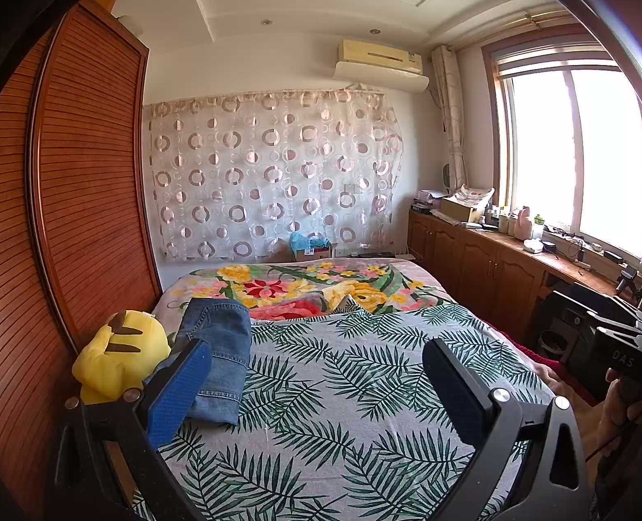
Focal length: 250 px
### Please tell me the depth of point <171, 240> as seen from the camera. Roughly is fine. Reply in plain English.
From the viewpoint of this photo, point <171, 240> is 1.95 m away.

### How far away from the viewer does point <472, 327> sit? Roughly is fine. Reply in plain English.
Measured from the camera, point <472, 327> is 0.49 m away.

### Point <182, 140> to point <275, 474>, how far? Roughly is fine. Reply in plain English.
Measured in 3D, the distance from point <182, 140> to point <275, 474> is 2.19 m.

### How far is point <171, 240> to point <472, 327>? Roughly is fine. Reply in plain English.
Straight-line distance, point <171, 240> to point <472, 327>: 2.23 m.

